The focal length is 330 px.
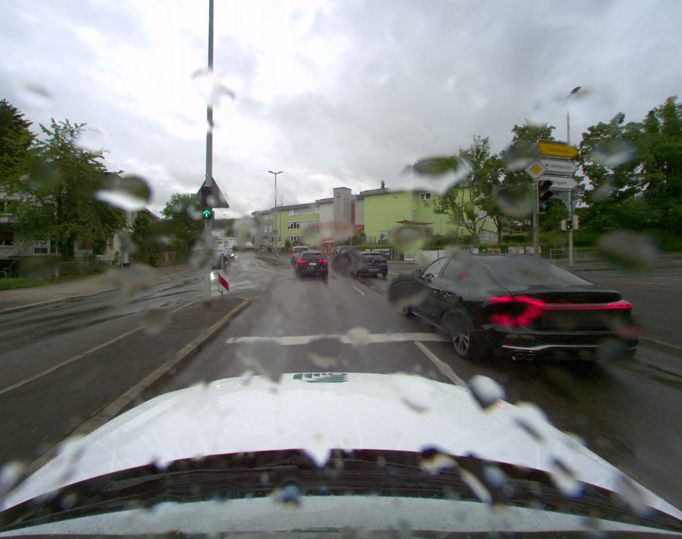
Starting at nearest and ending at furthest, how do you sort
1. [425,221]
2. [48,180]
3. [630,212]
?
[48,180], [630,212], [425,221]

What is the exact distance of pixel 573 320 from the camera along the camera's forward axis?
353cm

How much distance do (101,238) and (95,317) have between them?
22.6 meters

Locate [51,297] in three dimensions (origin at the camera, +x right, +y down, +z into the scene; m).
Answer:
(-10.31, 0.98, 11.11)

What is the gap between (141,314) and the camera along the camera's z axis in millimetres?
7954

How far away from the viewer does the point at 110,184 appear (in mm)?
25835

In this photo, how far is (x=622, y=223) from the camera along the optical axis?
33.4m

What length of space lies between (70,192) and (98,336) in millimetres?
26239

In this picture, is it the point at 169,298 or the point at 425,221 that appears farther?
the point at 425,221

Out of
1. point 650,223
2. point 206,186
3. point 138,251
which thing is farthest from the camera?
point 650,223

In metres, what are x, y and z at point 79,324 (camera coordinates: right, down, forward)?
(-5.86, 1.20, 7.07)

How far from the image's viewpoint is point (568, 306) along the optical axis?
145 inches

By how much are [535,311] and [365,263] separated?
14.3 metres

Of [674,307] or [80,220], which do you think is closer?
[674,307]

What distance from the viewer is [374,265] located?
709 inches

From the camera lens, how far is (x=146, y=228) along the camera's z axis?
1093 inches

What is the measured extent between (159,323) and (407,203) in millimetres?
51192

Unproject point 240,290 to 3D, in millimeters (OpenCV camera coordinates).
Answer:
(-2882, 562, 9297)

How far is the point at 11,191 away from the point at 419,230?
165 feet

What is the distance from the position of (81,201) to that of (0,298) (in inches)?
573

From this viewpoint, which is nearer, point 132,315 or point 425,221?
point 132,315

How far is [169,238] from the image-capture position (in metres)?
35.3

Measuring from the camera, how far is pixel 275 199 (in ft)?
123
